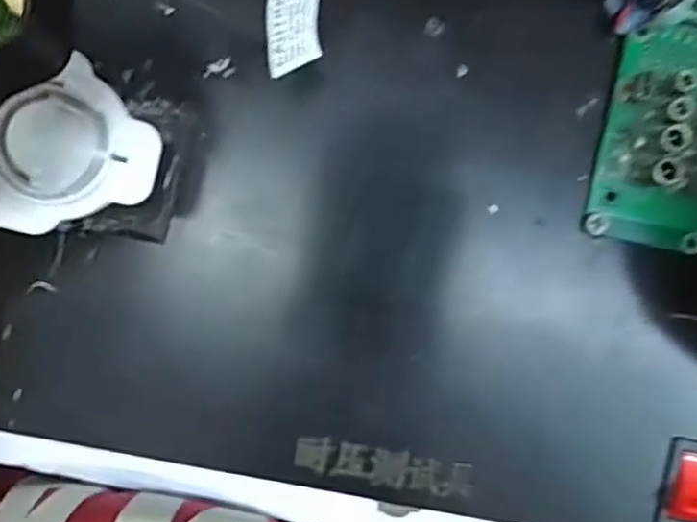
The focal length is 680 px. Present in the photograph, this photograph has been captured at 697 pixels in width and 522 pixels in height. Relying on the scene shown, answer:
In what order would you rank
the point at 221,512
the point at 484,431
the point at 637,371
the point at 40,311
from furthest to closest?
1. the point at 484,431
2. the point at 637,371
3. the point at 221,512
4. the point at 40,311

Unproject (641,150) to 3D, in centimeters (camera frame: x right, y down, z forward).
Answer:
(9.5, -3.6, 21.8)

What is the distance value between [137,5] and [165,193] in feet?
0.192

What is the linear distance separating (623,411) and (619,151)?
0.488 ft

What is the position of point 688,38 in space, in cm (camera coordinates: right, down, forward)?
(10.9, -7.1, 21.7)

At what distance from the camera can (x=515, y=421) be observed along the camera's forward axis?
0.367m

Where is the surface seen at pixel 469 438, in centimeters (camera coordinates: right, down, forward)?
(7.0, 10.2, 38.3)

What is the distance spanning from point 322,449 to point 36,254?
109mm

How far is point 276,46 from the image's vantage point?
0.174 metres

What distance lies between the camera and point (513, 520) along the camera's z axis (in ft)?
1.167

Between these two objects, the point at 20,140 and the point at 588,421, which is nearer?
the point at 20,140

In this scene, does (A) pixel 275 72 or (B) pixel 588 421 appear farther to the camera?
(B) pixel 588 421

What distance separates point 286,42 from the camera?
0.576ft

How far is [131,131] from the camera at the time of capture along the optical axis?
0.178 meters

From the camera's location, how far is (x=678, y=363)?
291 millimetres

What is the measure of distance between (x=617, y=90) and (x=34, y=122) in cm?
17.3

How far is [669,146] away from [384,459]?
13.3 centimetres

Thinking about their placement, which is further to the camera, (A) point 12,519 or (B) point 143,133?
(A) point 12,519

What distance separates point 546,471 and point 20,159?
0.932ft

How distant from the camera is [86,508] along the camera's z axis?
0.245m

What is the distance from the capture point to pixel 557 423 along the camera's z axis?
346 millimetres

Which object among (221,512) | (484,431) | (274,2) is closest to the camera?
(274,2)

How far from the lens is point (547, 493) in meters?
0.342
